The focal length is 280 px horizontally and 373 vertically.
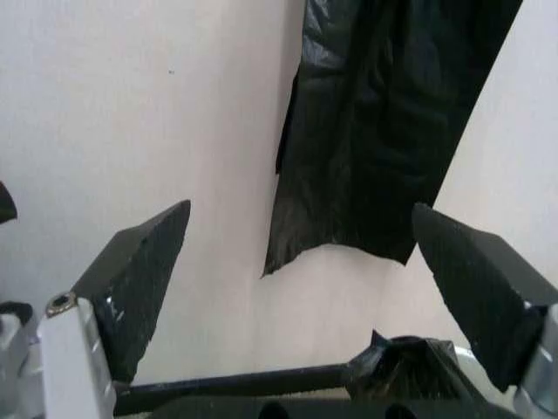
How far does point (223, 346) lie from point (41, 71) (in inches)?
17.27

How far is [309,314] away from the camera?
58.7 cm

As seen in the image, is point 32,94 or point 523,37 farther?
point 523,37

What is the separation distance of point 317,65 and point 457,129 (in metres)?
0.256

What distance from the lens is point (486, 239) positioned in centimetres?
9.4

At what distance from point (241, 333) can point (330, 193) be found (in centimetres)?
27.8

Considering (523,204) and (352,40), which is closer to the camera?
(352,40)

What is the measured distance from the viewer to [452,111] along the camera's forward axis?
41.9cm

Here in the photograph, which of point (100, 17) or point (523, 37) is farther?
point (523, 37)

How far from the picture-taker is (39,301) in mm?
443

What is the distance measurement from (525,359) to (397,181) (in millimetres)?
413

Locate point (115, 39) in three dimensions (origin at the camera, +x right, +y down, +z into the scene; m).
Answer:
(-0.202, -0.161, 0.348)

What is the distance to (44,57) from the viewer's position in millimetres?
337

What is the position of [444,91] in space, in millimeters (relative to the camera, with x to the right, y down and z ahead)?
(241, -131, 407)

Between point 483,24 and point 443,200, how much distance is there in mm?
257

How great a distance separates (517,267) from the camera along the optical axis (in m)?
0.084

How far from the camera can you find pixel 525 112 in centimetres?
52.9

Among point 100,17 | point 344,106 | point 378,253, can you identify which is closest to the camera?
point 100,17

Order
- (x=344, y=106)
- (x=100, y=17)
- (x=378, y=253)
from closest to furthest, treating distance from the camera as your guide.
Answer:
(x=100, y=17)
(x=344, y=106)
(x=378, y=253)

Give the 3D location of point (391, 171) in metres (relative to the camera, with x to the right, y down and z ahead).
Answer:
(0.186, -0.049, 0.459)

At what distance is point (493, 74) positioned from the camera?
19.12 inches

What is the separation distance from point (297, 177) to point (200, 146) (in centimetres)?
15.4

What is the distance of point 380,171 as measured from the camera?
46.2 cm
